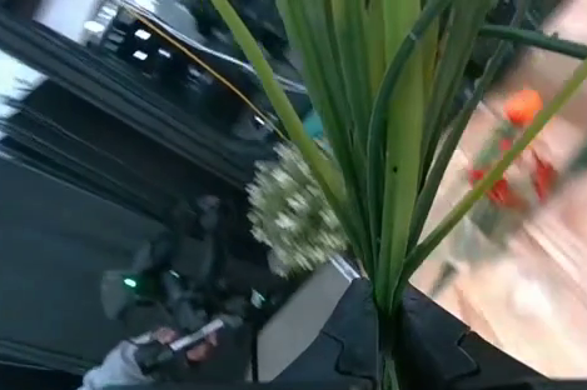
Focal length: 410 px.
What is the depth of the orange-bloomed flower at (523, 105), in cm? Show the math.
True size ≈ 5.1 cm
Opposite edges: (509, 120), (537, 92)
Size in pixels = √((537 − 509)² + (120 − 92)²) = 40 px
Depth = focal length × true size / size in pixels = 410 × 5.1 / 40 = 52.3 cm
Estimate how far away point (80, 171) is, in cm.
244.4
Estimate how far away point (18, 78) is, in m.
2.41
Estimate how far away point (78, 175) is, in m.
2.42
